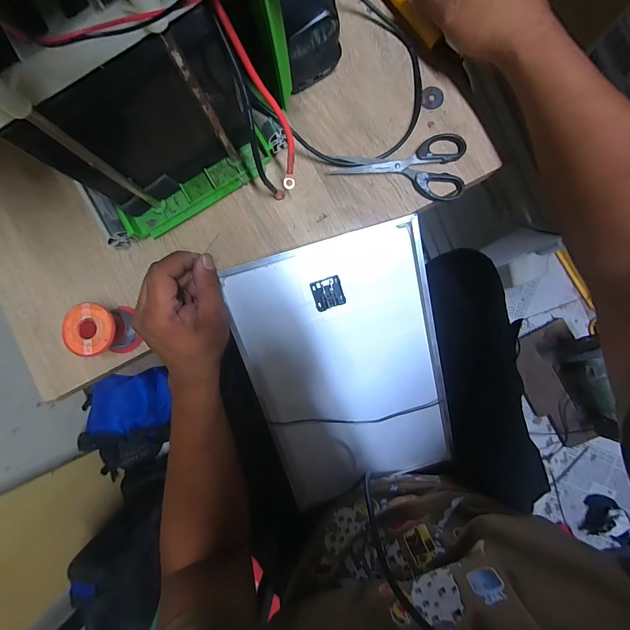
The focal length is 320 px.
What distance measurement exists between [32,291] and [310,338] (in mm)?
332

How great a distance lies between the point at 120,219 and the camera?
338 millimetres

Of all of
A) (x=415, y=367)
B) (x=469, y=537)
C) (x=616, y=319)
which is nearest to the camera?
(x=616, y=319)

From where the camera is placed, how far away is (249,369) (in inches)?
14.95

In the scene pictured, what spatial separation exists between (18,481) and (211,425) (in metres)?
0.79

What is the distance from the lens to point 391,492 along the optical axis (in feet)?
1.29

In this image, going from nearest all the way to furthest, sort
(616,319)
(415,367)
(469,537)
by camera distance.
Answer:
(616,319) < (469,537) < (415,367)

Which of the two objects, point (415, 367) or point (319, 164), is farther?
point (415, 367)

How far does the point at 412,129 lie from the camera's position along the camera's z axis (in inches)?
13.97

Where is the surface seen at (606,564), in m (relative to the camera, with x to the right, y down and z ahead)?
(0.175, 0.149, 0.189)

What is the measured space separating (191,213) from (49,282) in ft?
0.62

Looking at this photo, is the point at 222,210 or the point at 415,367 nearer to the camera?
the point at 222,210

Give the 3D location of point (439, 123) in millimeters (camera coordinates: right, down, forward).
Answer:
(141, -217, 358)

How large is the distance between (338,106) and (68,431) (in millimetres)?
1112

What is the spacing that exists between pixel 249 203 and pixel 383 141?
168 mm

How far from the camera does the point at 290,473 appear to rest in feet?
1.41

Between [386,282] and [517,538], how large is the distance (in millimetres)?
264

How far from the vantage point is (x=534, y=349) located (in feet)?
3.36

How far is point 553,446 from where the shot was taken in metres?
1.01

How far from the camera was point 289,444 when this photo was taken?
418 millimetres

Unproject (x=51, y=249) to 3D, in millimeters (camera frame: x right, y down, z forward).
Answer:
(-317, -78, 380)

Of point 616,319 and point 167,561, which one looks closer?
point 616,319

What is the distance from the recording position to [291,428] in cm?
41.4
